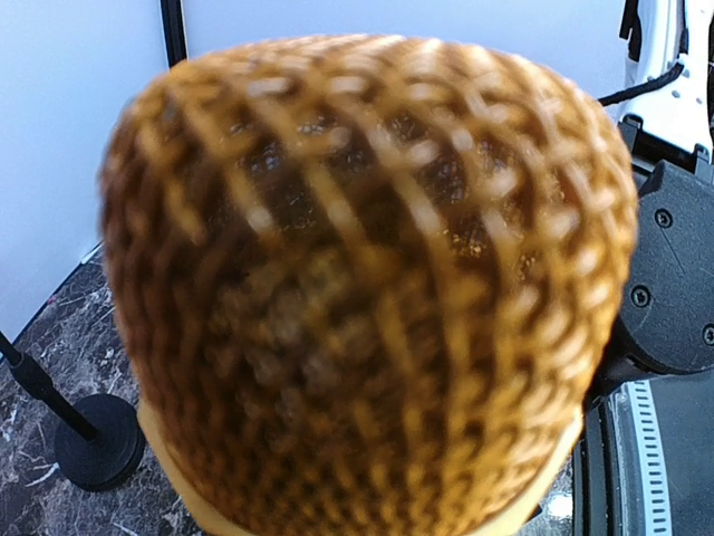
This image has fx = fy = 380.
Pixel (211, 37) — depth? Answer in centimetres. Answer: 62.9cm
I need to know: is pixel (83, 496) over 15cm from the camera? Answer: Yep
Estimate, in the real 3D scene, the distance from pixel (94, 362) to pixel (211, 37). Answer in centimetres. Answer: 62.2cm
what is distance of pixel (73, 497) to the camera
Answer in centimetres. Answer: 26.4cm
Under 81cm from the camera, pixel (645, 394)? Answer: Yep
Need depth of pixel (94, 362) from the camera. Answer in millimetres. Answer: 386mm
